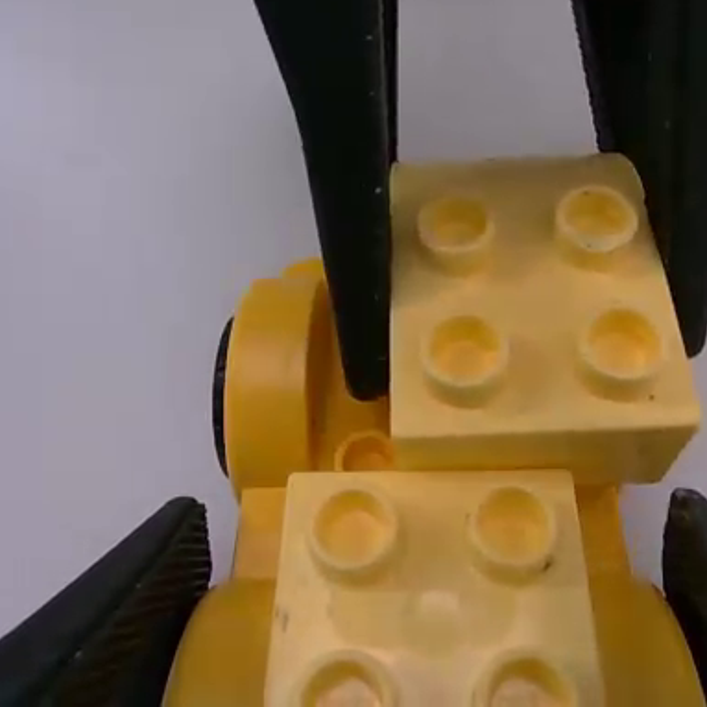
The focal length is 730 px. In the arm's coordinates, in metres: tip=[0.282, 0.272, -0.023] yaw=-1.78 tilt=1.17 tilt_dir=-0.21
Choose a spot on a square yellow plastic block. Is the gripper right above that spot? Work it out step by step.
Square yellow plastic block: pixel (432, 587)
Going straight down, the gripper lands at: (433, 537)
Error right in the image ≈ 0.000 m
Error up in the image ≈ -0.013 m
Image right, in the arm's axes = (cos(yaw), sin(yaw)) = (cos(-1.78), sin(-1.78)) = (-0.208, -0.978)
Image up, in the arm's axes = (-sin(yaw), cos(yaw)) = (0.978, -0.208)
Move = error right * image right + error up * image up = 0.000 * (-0.208, -0.978) + (-0.013) * (0.978, -0.208) = (-0.013, 0.003) m
Target = tip + move = (0.282, 0.272) + (-0.013, 0.003) = (0.269, 0.275) m
Distance to move = sqrt((-0.013)^2 + 0.003^2) = 0.013 m
Lined up (within 0.02 m)? 0.013 < 0.02, so yes
